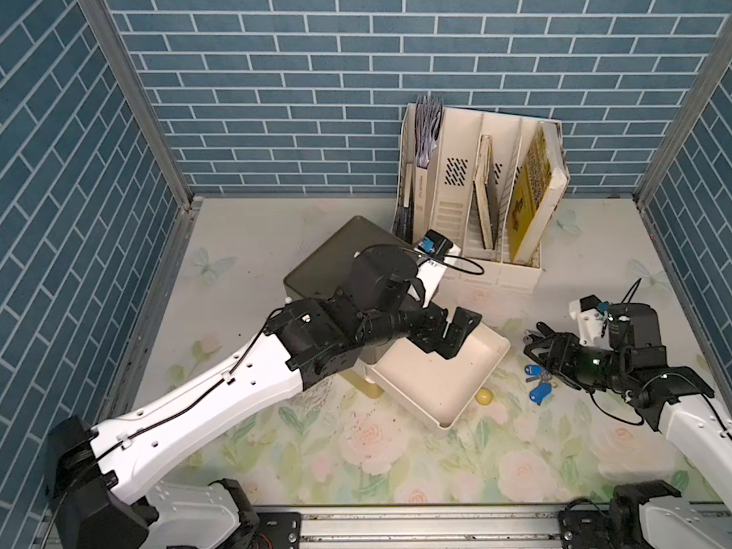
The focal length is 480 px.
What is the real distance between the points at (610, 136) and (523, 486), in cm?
79.1
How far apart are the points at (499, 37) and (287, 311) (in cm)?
71.8
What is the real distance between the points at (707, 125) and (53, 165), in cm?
126.4
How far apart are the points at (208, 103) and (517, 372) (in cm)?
86.4
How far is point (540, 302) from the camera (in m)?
1.032
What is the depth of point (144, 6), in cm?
89.7
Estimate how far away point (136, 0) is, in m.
0.889
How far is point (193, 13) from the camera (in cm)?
90.8
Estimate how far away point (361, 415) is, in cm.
88.0
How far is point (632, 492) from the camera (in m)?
0.676
